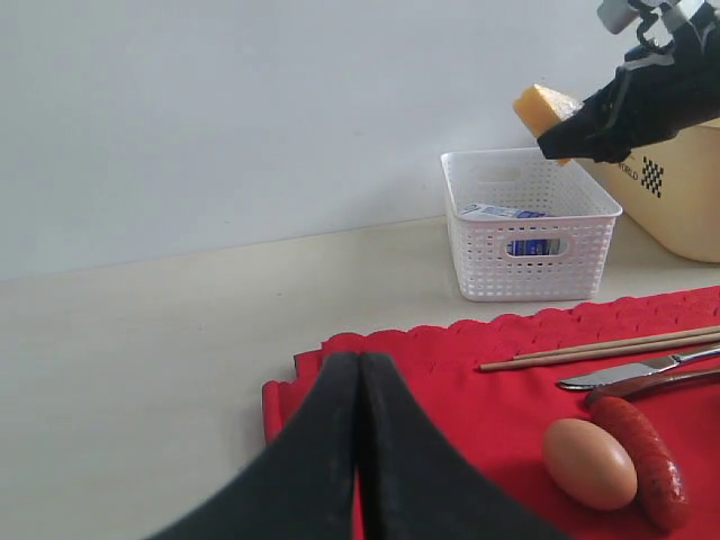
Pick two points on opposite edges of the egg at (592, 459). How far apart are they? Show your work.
Actual size ≈ 4.3 cm
Opposite edges: (569, 495), (609, 434)
Size in pixels = √((609 - 569)² + (495 - 434)²) = 73 px
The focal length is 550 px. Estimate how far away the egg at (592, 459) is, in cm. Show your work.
Distance from the camera = focal length × actual size / size in pixels = 550 × 4.3 / 73 = 32.4 cm
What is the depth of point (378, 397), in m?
0.094
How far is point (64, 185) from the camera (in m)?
0.633
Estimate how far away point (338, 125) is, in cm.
68.3
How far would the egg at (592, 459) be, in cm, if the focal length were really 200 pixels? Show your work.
Distance from the camera = focal length × actual size / size in pixels = 200 × 4.3 / 73 = 11.8 cm
